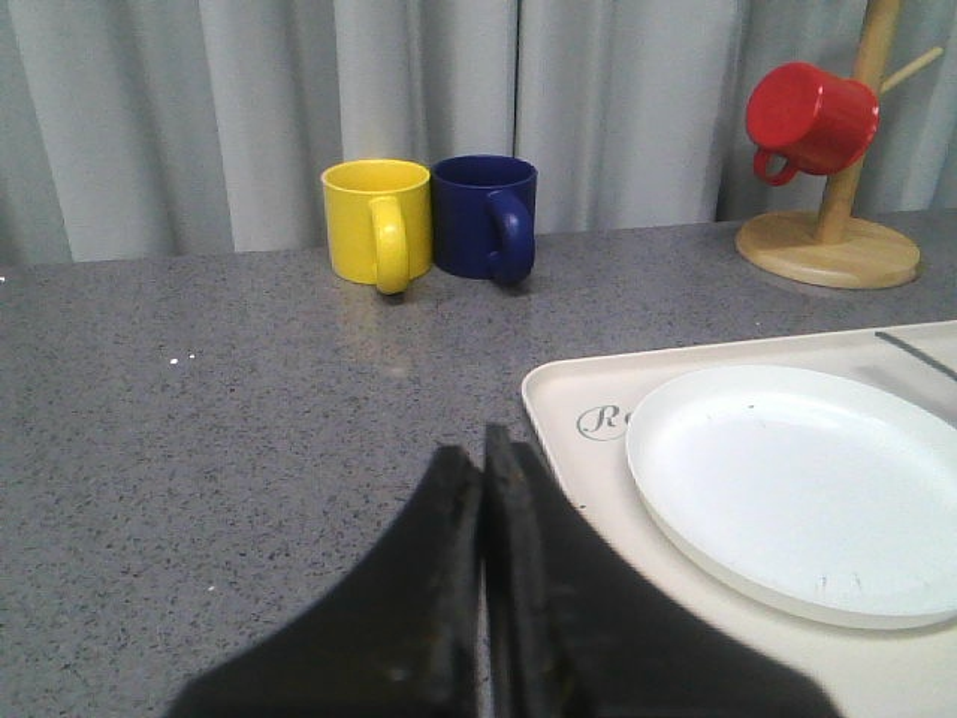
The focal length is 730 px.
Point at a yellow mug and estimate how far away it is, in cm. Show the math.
Location: (377, 198)
Endpoints: (328, 228), (429, 225)
Span in the image = √((429 - 328)² + (228 - 225)²) = 101 px
True span ≈ 8.2 cm
Distance = focal length · true span / span in the image = 730 · 8.2 / 101 = 59.3 cm
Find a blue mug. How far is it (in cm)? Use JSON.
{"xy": [483, 193], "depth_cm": 57.0}
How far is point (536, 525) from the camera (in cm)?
9.0
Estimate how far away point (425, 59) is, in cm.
63.2
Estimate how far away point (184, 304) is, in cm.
57.3
